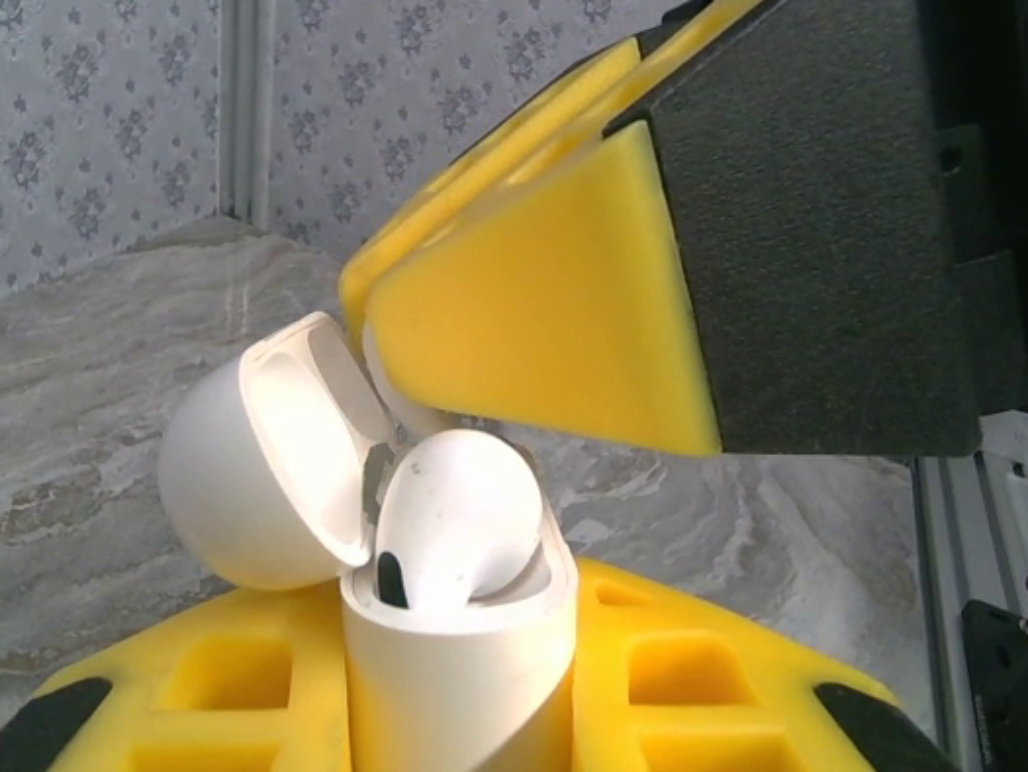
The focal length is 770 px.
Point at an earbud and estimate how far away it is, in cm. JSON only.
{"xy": [463, 504], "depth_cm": 6.6}
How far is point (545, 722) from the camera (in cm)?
6.2
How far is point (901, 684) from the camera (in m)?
0.421
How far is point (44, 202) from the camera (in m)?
0.670
